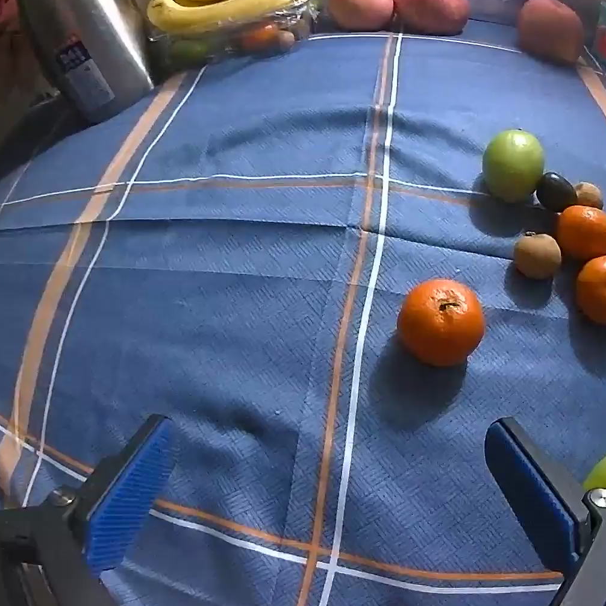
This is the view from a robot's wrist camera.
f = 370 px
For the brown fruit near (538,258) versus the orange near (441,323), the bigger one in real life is the orange.
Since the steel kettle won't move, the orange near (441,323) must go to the left in the image to meet it.
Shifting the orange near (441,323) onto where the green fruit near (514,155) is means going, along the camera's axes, 2 in to the right, 4 in up and 1 in forward.
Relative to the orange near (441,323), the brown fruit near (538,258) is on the right in the image.
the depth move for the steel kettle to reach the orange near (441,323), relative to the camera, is closer
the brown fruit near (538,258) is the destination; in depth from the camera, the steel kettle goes closer
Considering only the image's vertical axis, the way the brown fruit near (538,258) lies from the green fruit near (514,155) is down.
